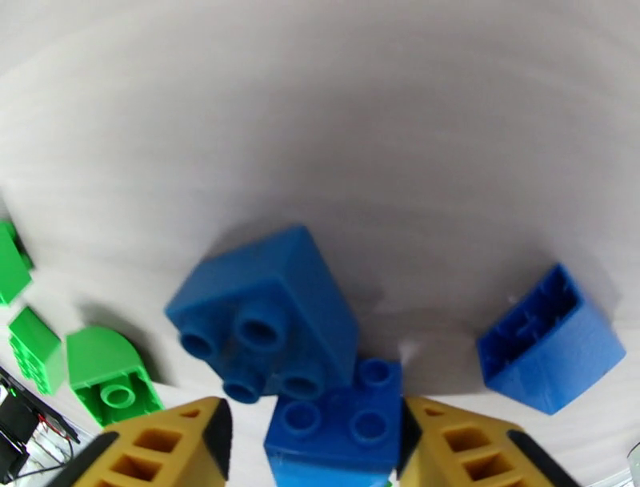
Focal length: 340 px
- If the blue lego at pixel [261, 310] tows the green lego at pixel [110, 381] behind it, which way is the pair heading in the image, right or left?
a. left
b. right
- b
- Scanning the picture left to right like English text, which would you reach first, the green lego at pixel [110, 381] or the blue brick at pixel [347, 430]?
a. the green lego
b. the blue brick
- a
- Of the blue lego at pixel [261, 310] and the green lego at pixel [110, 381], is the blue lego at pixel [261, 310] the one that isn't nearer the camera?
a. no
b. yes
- a
